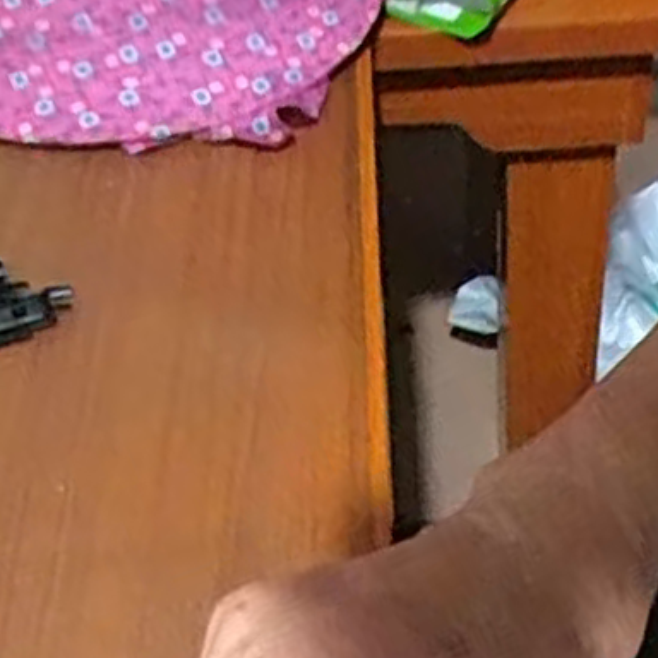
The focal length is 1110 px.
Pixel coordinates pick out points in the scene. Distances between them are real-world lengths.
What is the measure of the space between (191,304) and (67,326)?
5.7 cm

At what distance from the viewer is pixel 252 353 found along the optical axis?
1.705ft

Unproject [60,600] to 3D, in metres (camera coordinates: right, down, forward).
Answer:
(-0.100, 0.102, 0.435)

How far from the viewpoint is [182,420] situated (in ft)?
1.633

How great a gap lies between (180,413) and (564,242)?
49.6 cm

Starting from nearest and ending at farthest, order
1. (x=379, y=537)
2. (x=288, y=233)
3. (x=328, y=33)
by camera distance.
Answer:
(x=379, y=537) → (x=288, y=233) → (x=328, y=33)

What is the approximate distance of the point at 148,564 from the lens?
0.443 m

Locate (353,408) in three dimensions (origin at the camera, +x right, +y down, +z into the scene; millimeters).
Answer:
(11, 35, 488)

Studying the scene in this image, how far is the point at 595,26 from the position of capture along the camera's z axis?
0.692 m

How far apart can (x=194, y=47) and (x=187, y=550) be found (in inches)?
12.23

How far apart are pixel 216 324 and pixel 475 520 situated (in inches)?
12.18

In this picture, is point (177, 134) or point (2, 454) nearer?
point (2, 454)

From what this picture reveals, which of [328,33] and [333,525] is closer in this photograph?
[333,525]

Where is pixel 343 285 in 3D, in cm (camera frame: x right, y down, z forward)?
(0.8, -2.1, 54.6)

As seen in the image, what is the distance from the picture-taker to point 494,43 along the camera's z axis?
2.302 feet

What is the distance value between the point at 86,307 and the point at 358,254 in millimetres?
132

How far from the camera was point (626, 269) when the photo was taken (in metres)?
1.239

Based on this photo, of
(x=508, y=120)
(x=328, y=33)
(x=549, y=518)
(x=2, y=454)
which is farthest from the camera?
(x=508, y=120)

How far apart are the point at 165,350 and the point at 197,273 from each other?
5.1 cm

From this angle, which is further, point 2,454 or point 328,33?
point 328,33

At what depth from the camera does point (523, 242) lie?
89.3cm

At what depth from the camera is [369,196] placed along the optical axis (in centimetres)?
58.6

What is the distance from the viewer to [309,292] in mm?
547
